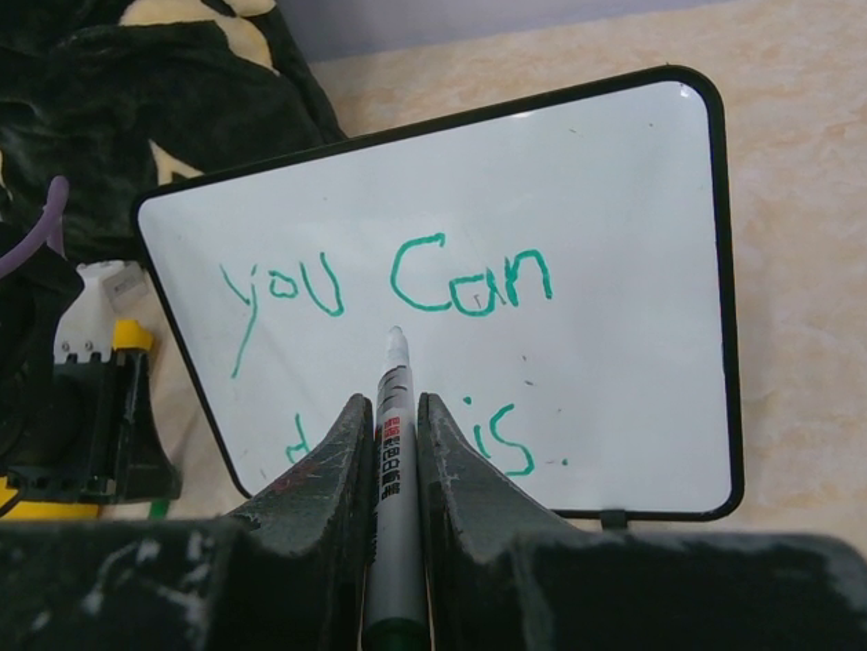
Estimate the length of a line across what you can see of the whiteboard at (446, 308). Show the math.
Physical size ≈ 29.7 cm
Edge pixels: (171, 326), (733, 291)
Size in pixels = sqrt((733 - 171)^2 + (326 - 291)^2) = 563 px
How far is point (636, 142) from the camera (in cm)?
23.3
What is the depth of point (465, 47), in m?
0.635
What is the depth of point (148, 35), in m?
0.456
